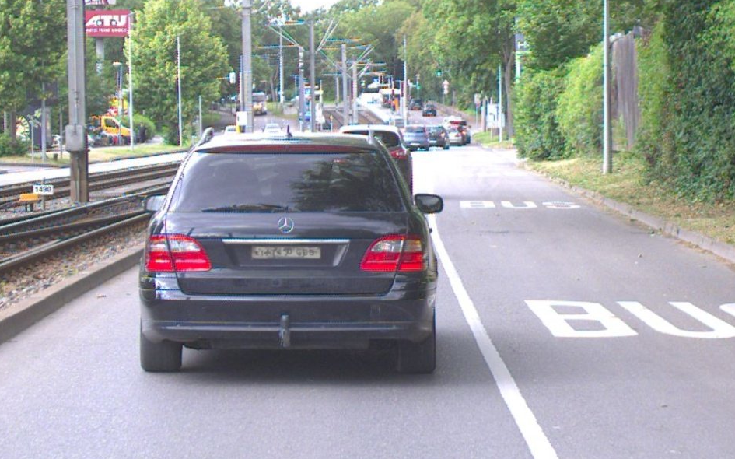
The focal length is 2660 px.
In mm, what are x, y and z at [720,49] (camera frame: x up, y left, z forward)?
(2861, -5653, 42765)

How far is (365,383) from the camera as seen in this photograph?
15712 millimetres

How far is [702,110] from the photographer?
45.9m

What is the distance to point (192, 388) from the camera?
50.2ft

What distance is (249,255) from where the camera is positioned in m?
14.8

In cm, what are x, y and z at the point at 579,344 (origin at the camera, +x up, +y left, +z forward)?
(-79, -149, 1870)

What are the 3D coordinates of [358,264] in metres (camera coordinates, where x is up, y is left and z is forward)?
(-0.19, 0.05, 14.72)

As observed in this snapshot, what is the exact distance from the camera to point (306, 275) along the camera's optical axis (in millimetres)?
14757

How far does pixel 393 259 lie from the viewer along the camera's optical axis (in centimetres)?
1475

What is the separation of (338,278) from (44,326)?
4943 millimetres

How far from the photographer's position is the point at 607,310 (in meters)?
22.1

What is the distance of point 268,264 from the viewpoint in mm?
14805

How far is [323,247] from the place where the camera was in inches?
578

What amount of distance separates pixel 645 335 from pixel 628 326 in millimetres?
667

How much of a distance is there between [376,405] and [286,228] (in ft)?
3.58

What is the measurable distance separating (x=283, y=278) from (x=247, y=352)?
0.52 metres
